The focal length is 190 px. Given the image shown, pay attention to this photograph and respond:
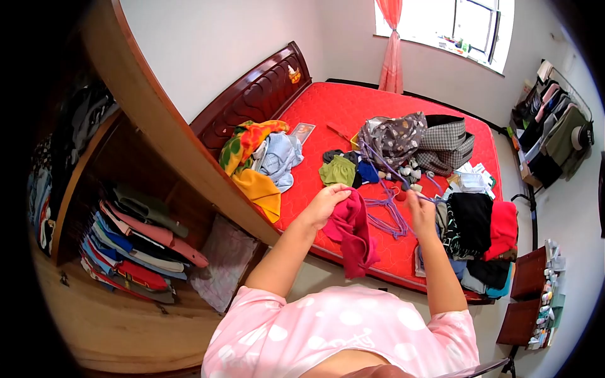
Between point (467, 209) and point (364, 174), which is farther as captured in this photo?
point (364, 174)

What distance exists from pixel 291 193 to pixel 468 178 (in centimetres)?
134.1

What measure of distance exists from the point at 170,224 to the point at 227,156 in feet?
2.037

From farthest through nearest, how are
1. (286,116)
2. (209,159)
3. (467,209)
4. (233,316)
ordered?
(286,116), (467,209), (209,159), (233,316)

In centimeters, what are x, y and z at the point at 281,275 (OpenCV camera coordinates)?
(-8.0, 16.9, 37.7)

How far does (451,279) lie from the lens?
331 millimetres

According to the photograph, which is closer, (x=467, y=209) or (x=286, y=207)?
(x=467, y=209)

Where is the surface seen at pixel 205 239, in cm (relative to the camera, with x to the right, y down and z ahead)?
(-107.8, 41.8, 156.6)

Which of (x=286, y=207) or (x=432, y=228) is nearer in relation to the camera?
(x=432, y=228)

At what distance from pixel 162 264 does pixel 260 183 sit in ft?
2.826

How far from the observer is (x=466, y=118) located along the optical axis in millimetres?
1452

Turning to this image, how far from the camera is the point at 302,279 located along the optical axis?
172.1 cm

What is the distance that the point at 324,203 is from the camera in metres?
0.405

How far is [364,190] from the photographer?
1.303m

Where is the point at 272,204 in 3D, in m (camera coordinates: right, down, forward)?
(-0.338, 0.066, 1.343)

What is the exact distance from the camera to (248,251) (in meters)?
1.474

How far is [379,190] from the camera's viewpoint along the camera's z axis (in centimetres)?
126.4

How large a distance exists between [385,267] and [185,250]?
3.868 feet

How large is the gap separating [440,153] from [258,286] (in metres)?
1.312

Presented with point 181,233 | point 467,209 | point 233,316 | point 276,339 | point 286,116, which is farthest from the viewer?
point 286,116

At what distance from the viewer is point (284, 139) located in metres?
1.359

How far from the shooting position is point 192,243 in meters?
1.256

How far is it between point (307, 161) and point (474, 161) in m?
1.470
